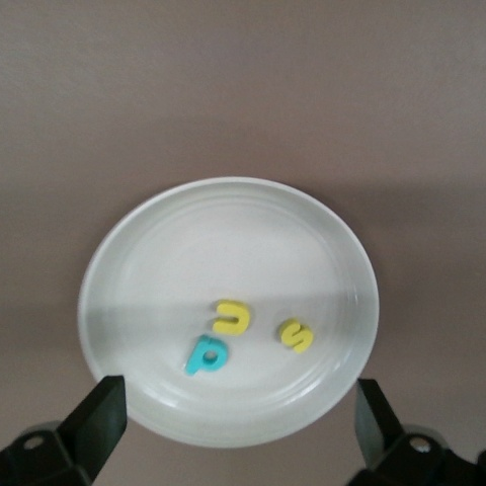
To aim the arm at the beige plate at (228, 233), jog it 1.6 cm to the left and 5.5 cm up.
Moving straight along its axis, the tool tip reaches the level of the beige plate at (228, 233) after 10.7 cm.
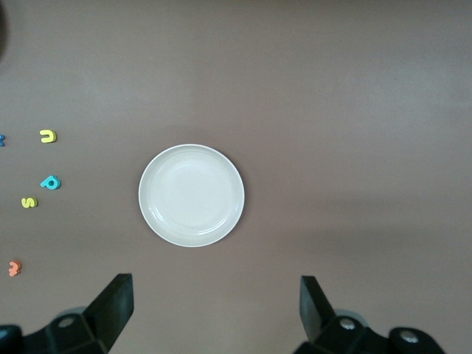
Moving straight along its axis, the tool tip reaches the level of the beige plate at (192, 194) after 39.4 cm.
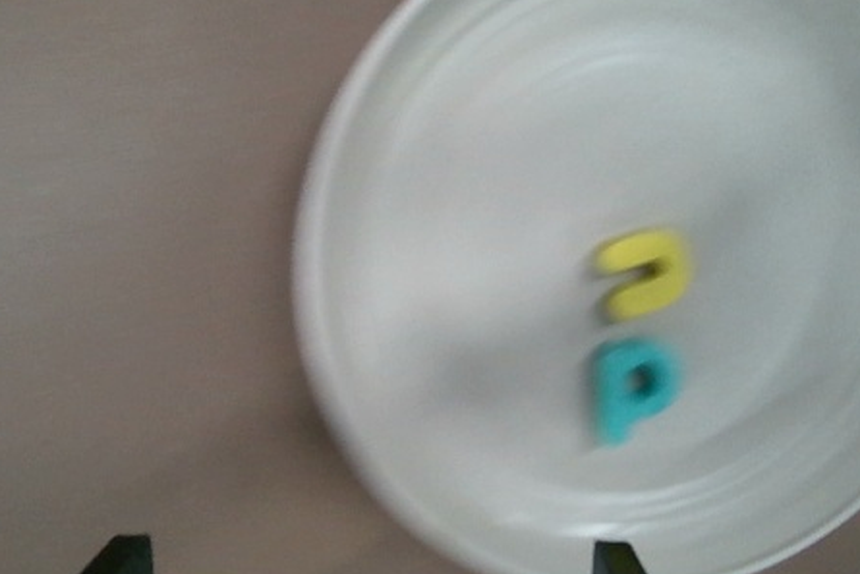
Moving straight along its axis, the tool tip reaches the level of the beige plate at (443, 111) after 5.5 cm.
